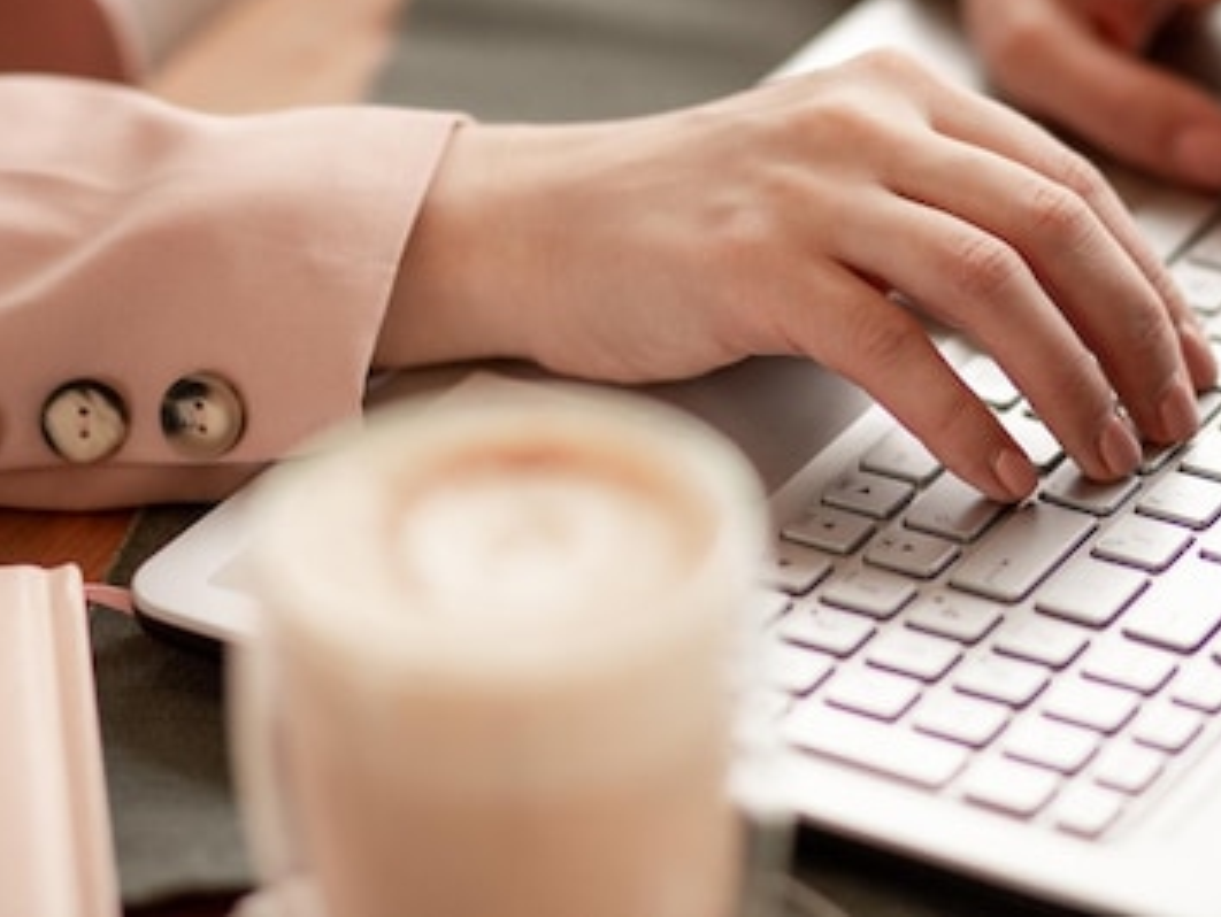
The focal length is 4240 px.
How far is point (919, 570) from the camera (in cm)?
90.9
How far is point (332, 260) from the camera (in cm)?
97.1
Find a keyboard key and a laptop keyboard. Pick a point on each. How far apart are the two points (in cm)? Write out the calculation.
Keyboard key: pixel (874, 746), depth ≈ 85.6 cm
Laptop keyboard: pixel (1088, 563), depth ≈ 90.9 cm
Difference across the image ≈ 5.8 cm
Depth difference = 90.9 - 85.6 = 5.3 cm
Distance = √(difference across the image² + depth difference²) = √(5.8² + 5.3²) = 7.9 cm
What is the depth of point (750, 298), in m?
0.950
